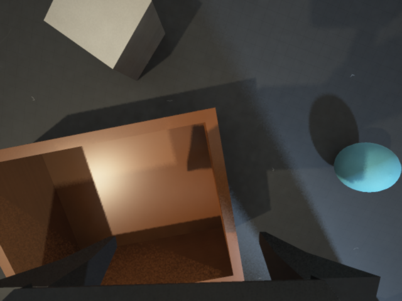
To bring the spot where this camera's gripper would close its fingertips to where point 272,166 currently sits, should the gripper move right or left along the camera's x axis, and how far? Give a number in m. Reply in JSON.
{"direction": "right", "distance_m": 0.074}

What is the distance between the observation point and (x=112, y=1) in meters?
0.096

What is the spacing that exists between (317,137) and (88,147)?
20.1 centimetres

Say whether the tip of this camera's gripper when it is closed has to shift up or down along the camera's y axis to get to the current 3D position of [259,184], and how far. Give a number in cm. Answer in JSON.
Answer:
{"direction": "up", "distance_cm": 1.9}

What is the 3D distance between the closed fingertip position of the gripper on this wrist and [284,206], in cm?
11.3

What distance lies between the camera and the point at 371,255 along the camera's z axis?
0.618ft

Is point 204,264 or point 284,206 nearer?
point 204,264

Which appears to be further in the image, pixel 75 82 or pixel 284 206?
pixel 284 206

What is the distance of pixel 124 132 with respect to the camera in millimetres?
99

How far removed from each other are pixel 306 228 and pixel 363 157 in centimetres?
8.9

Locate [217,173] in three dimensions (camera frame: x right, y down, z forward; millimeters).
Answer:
(10, 14, 106)

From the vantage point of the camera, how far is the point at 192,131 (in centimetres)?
15.3

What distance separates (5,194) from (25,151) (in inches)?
1.95

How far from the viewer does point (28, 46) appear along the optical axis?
0.138m

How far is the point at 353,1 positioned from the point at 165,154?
7.48 inches

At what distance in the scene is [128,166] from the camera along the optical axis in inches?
6.21

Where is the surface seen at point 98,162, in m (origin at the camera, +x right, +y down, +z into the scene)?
(-0.091, 0.011, 0.157)

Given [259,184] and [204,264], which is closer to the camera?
[204,264]

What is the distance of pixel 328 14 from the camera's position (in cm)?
13.8

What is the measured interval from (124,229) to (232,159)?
0.123 meters

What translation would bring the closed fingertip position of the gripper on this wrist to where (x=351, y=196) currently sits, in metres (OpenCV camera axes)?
(0.153, -0.008, 0.069)

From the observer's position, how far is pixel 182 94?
149mm

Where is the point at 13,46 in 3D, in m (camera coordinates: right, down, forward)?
(-0.145, -0.080, 0.138)

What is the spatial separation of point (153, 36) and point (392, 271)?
0.327 m

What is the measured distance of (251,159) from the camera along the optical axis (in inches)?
6.38
